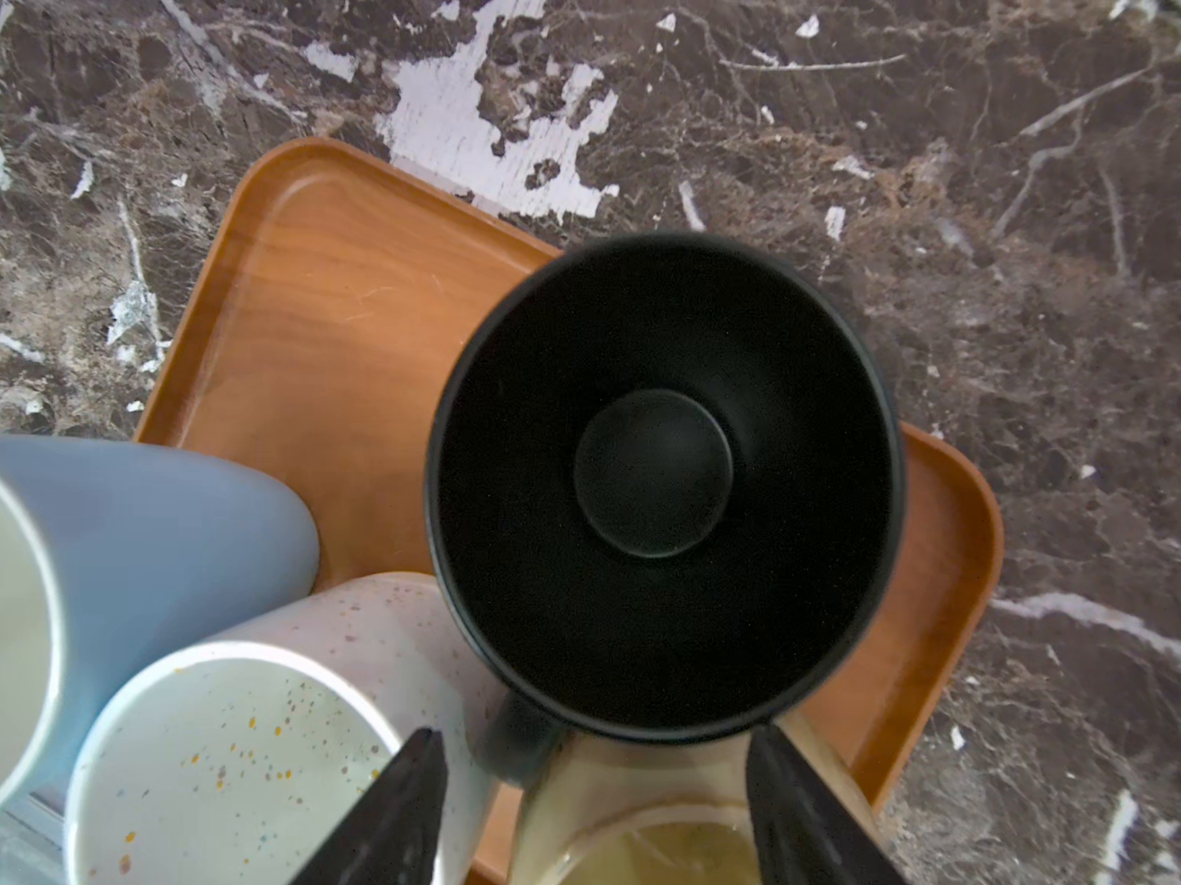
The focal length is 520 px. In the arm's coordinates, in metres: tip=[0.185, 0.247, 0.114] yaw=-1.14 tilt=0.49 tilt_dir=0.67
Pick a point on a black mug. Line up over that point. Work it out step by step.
Black mug: at (655, 478)
Going straight down, the gripper lands at: (585, 751)
Gap right in the image ≈ 0.014 m
Gap up in the image ≈ 0.045 m
Image right, in the arm's axes = (cos(yaw), sin(yaw)) = (cos(-1.14), sin(-1.14)) = (0.418, -0.909)
Image up, in the arm's axes = (-sin(yaw), cos(yaw)) = (0.909, 0.418)
Move = gap right * image right + gap up * image up = 0.014 * (0.418, -0.909) + 0.045 * (0.909, 0.418) = (0.047, 0.006) m
Target = tip + move = (0.185, 0.247) + (0.047, 0.006) = (0.232, 0.253) m
Distance to move = sqrt(0.047^2 + 0.006^2) = 0.047 m
Lined up to begin with (within 0.02 m)? 0.047 >= 0.02, so no
